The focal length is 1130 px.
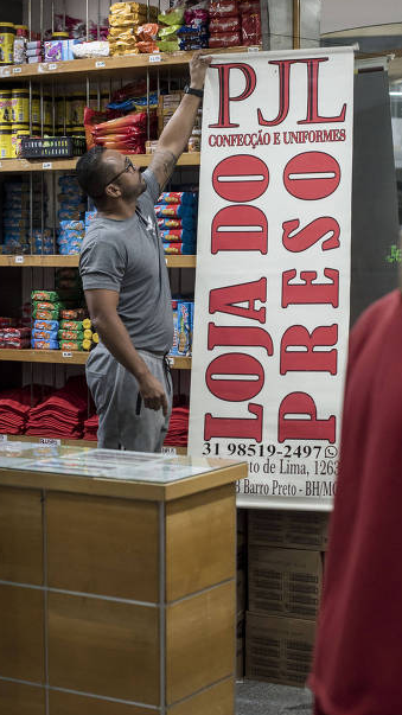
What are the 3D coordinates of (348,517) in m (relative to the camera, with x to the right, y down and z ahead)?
(0.18, 0.19, 1.37)

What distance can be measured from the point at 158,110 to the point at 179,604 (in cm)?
265

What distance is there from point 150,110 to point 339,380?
1685mm

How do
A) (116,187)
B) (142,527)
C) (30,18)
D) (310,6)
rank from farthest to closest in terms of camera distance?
(30,18) > (310,6) > (116,187) > (142,527)

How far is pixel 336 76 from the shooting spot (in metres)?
4.31

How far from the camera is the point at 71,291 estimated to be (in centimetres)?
553

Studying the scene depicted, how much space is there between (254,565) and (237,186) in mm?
1502

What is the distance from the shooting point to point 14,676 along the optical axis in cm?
325

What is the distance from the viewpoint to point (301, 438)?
433 centimetres

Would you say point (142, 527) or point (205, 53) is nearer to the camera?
point (142, 527)

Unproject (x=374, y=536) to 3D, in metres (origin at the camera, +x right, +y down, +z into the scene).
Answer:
(0.20, 0.21, 1.29)

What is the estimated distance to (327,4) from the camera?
4876 mm

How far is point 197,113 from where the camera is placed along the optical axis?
15.4 feet

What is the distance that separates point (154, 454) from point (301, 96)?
167cm

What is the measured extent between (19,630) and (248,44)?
108 inches

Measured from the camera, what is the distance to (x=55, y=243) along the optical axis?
18.1 feet

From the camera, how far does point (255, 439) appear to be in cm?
440

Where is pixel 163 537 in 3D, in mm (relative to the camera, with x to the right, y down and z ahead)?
(-100, 474, 2962)

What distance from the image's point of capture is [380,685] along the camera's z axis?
4.15 ft

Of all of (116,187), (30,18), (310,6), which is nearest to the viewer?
(116,187)

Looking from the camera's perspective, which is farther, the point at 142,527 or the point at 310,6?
the point at 310,6

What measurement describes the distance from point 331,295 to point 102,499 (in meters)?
1.57

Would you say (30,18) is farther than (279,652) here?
Yes
